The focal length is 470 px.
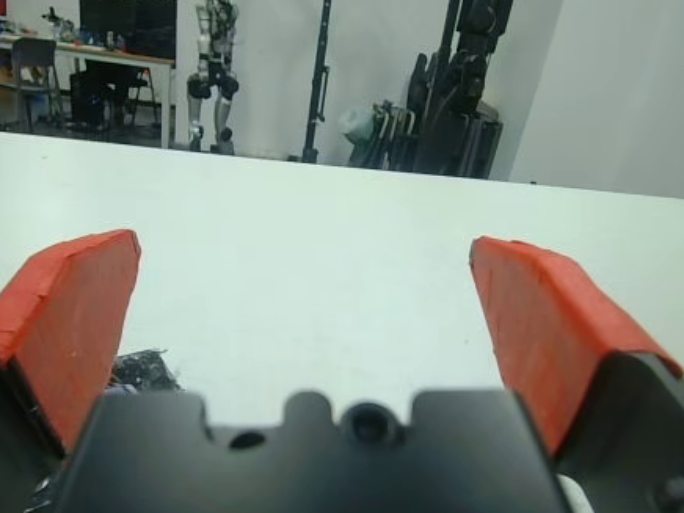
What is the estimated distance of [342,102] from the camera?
9.035 feet

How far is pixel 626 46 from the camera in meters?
2.058

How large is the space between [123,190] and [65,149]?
158 mm

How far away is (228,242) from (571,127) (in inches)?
85.98

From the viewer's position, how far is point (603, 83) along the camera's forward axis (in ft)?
6.915

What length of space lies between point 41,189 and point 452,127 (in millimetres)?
1511

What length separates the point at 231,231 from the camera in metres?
0.376

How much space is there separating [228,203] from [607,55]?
7.104 ft

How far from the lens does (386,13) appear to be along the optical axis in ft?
8.577

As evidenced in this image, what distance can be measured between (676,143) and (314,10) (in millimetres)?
1844

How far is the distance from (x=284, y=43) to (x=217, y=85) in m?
0.485

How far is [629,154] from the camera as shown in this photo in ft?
7.228

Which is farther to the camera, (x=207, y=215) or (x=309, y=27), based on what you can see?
(x=309, y=27)

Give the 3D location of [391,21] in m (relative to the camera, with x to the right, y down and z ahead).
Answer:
(0.257, -1.248, 2.627)

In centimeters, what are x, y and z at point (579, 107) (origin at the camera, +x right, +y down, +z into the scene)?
(101.0, -63.2, 214.1)

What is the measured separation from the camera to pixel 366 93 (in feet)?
8.983

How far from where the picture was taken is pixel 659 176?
87.76 inches

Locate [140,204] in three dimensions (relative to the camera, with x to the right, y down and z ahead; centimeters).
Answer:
(-17.2, -4.4, 39.5)

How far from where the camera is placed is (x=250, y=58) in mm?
2682
